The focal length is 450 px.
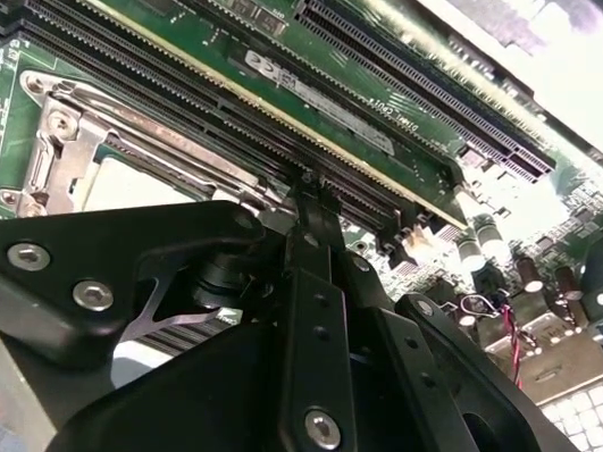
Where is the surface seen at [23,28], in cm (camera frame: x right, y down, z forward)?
(-7.9, -5.6, 12.3)

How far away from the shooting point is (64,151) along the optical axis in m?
0.147

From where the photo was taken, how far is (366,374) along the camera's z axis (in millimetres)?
90

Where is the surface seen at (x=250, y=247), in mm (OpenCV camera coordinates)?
(-12, 5, 107)

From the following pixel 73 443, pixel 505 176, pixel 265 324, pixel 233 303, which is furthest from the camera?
pixel 505 176

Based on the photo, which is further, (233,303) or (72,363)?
(233,303)

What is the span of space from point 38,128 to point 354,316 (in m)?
0.125

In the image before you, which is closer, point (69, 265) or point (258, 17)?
point (69, 265)

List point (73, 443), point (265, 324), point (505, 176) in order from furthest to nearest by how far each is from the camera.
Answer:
point (505, 176) → point (265, 324) → point (73, 443)

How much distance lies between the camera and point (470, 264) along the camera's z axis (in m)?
0.168

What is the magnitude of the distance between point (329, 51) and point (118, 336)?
0.318ft

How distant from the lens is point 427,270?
18.3 centimetres

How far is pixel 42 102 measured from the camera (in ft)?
0.465

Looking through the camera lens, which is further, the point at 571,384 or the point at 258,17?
the point at 571,384

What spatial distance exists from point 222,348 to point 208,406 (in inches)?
0.51

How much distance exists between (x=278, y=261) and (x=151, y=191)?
6.7 cm

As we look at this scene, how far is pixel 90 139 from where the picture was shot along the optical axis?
0.144 meters

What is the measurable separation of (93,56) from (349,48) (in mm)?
74

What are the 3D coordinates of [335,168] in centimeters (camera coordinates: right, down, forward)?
(1.1, -1.9, 14.9)

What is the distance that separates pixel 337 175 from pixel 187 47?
6.9 centimetres

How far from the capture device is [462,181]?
5.57 inches

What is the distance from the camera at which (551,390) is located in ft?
0.566

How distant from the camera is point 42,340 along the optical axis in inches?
2.58
